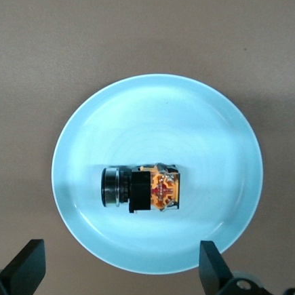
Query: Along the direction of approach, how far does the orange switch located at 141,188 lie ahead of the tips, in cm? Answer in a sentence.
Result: The approach-axis offset between the TCP and the orange switch located at 141,188 is 6.0 cm.
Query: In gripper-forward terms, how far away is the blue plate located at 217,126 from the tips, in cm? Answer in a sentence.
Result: In the pointing direction, the distance still to close between the jaws and the blue plate located at 217,126 is 7.4 cm.
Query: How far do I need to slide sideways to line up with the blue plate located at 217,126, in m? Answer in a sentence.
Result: Laterally, the blue plate located at 217,126 lies away from the gripper tips by 0.080 m to the right.
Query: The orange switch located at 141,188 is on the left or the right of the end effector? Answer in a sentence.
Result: Relative to my fingers, the orange switch located at 141,188 is on my right.
